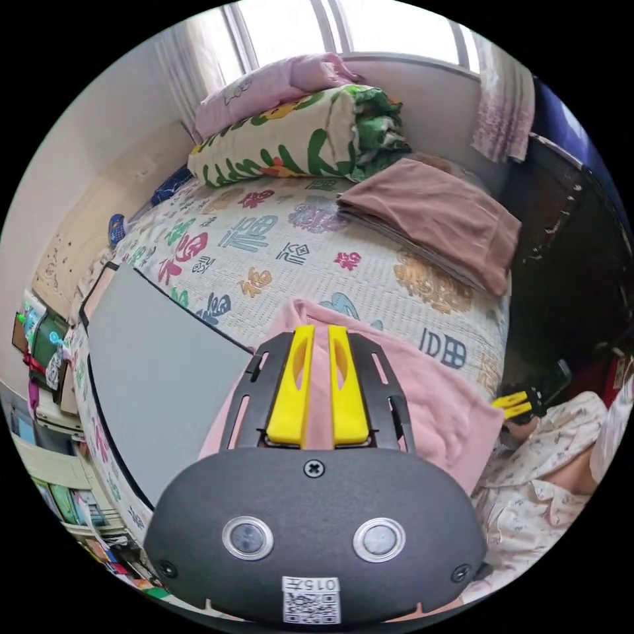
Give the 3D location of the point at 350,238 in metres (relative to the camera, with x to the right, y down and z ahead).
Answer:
(0.074, -0.203, 0.414)

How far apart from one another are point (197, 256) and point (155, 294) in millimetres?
186

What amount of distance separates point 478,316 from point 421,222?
237mm

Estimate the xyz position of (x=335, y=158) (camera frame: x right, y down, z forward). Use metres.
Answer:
(0.048, -0.509, 0.437)

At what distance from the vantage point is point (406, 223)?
1.130ft

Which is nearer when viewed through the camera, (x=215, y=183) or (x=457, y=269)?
(x=457, y=269)

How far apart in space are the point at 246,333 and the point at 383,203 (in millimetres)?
409

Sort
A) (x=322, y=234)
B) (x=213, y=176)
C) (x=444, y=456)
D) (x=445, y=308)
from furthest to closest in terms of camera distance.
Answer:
1. (x=213, y=176)
2. (x=322, y=234)
3. (x=445, y=308)
4. (x=444, y=456)

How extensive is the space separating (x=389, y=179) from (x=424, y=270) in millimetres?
269

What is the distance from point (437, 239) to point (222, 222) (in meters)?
0.660

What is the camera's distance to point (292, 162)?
19.93 inches

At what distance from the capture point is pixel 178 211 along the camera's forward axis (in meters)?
0.767

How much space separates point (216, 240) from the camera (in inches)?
19.78

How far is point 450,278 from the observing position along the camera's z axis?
13.86 inches

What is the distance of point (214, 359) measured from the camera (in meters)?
0.319

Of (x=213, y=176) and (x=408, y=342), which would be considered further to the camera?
(x=213, y=176)

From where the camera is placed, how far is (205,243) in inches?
19.96

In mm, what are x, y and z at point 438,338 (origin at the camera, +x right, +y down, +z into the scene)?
(221, 28, 301)

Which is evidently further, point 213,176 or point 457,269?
point 213,176

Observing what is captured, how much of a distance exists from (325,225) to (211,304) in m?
0.344

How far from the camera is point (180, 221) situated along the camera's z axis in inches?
26.52

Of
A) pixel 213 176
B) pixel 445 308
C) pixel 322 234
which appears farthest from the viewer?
pixel 213 176

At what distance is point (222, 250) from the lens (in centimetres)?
46.8
